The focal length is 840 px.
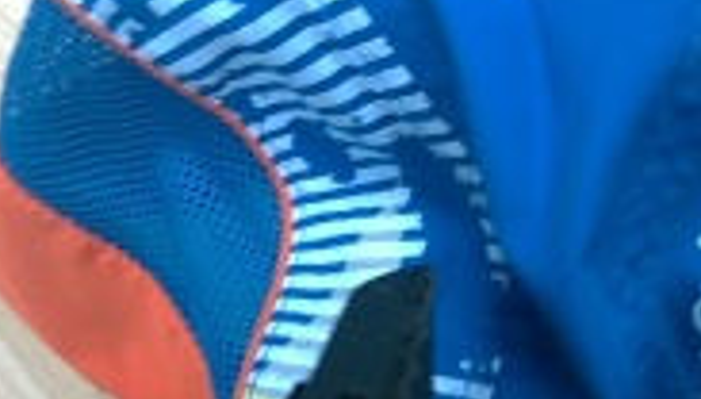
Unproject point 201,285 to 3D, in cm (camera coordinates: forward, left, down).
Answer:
(13.7, 2.3, 1.4)

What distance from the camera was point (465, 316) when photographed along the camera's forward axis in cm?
10.4

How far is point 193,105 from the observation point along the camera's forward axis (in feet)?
0.403

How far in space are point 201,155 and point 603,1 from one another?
0.202 ft

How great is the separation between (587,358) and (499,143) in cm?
2.7

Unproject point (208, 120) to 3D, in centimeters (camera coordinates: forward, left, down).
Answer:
(12.3, 1.9, -1.1)

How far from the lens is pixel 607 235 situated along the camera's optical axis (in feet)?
0.319

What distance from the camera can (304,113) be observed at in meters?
0.114

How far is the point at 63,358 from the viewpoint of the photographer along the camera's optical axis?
0.584 ft

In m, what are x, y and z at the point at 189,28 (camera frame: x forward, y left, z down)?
(0.113, 0.019, -0.021)

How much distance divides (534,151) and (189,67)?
4.9 centimetres

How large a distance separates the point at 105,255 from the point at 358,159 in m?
0.059

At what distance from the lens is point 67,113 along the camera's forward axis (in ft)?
0.449

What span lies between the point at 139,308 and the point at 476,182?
0.246ft

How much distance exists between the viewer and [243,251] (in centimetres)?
12.9

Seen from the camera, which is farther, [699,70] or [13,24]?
[13,24]

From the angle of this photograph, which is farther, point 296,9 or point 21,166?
point 21,166

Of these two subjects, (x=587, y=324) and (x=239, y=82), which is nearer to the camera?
(x=587, y=324)

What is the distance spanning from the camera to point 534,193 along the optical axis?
95 millimetres

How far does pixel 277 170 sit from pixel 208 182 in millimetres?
14

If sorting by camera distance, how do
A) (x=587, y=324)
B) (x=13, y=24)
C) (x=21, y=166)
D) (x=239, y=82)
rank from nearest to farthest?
(x=587, y=324) < (x=239, y=82) < (x=21, y=166) < (x=13, y=24)

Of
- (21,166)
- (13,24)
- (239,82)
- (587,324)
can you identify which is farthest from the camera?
(13,24)

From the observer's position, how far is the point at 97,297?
0.526 feet
